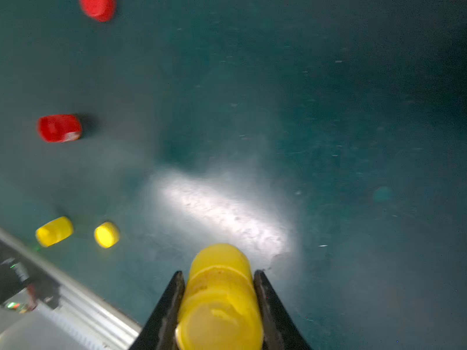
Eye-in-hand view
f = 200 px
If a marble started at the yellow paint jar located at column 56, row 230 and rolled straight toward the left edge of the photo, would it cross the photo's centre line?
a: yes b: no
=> b
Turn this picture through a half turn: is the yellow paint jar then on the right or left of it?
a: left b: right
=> b
